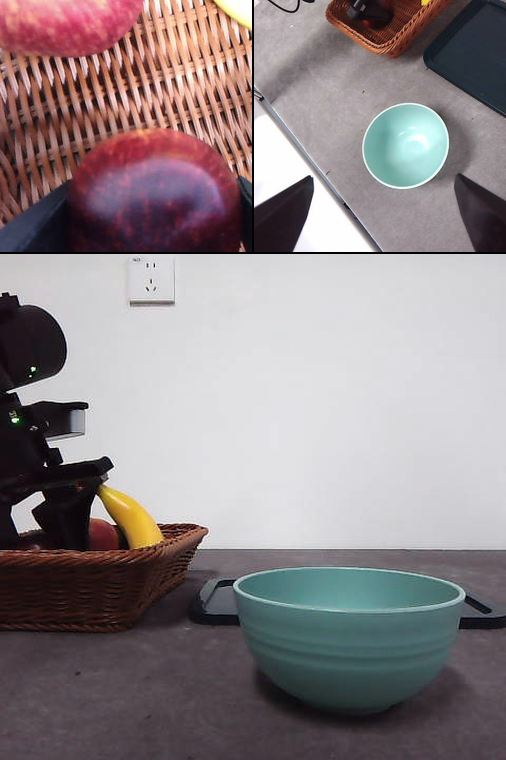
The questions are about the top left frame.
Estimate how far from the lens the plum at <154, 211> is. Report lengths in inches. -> 3.7 inches, roughly.
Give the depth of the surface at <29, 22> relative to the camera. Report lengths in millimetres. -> Roughly 96 millimetres from the viewpoint.
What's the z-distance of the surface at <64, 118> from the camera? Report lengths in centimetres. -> About 15.4 centimetres from the camera.
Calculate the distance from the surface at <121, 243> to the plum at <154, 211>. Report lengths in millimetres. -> approx 12 millimetres
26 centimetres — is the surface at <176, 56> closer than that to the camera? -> Yep.
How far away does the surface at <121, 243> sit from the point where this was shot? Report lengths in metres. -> Its depth is about 0.094 metres.
